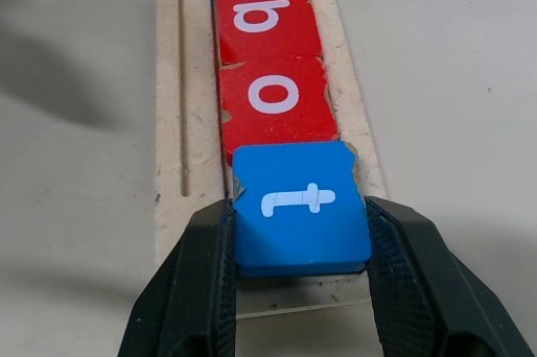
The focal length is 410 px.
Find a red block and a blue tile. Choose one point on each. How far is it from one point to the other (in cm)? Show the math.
Red block: at (275, 101), depth ≈ 11.4 cm
Blue tile: at (300, 203), depth ≈ 9.2 cm
Gap across the image ≈ 2.7 cm
Depth gap = 11.4 − 9.2 = 2.2 cm
Total distance = √(gap across the image² + depth gap²) = √(2.7² + 2.2²) = 3.5 cm
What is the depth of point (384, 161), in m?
0.115
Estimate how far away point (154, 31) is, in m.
0.141
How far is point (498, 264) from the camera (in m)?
0.102
